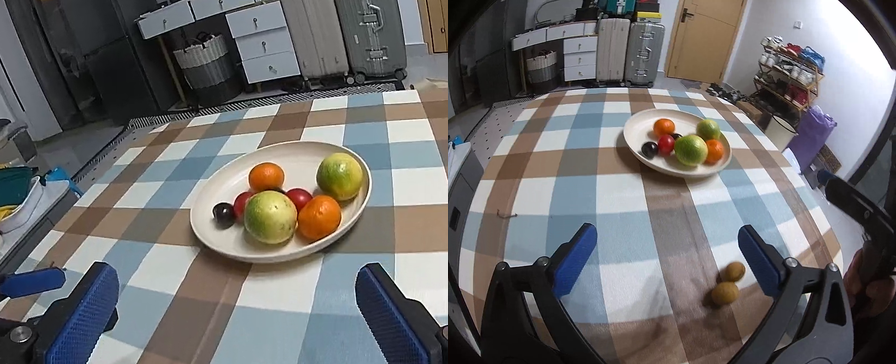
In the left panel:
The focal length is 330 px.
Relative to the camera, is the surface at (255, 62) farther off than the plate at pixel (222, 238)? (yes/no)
Yes
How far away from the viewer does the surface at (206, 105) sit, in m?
About 2.176 meters
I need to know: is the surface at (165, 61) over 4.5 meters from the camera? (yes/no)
No
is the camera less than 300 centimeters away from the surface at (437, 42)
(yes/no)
Yes
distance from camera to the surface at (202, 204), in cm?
About 37.5 centimeters
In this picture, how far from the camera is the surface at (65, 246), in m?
About 0.432 meters
